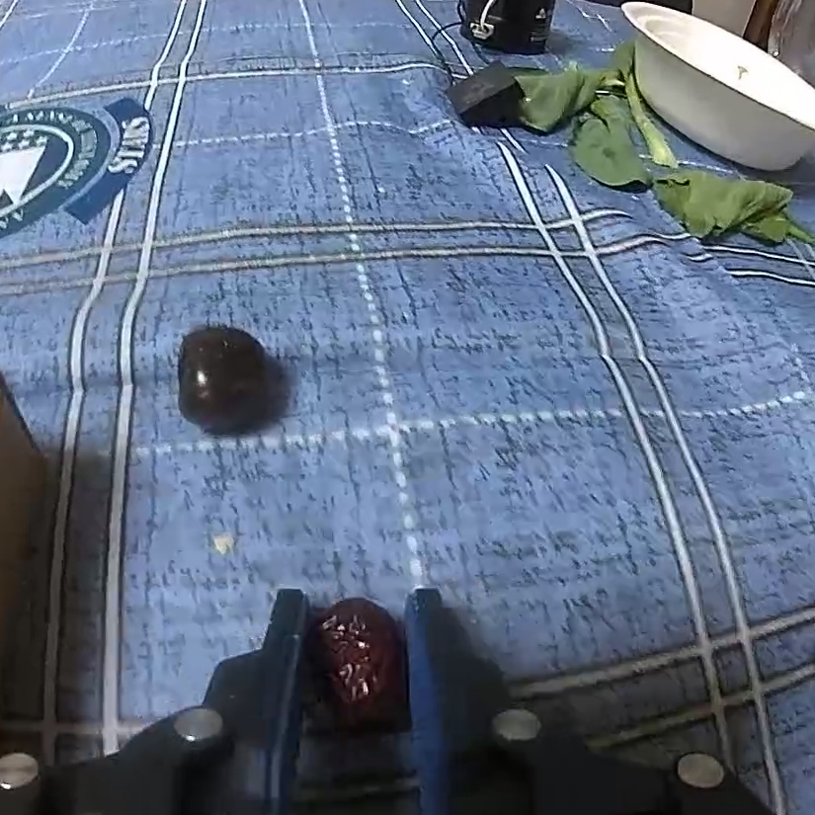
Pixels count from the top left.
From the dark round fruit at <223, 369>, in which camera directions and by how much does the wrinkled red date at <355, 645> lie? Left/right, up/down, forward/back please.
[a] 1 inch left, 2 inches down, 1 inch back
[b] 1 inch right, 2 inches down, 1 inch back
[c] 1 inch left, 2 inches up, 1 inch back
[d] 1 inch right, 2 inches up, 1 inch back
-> [b] 1 inch right, 2 inches down, 1 inch back
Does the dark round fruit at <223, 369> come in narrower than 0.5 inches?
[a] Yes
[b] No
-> [b] No
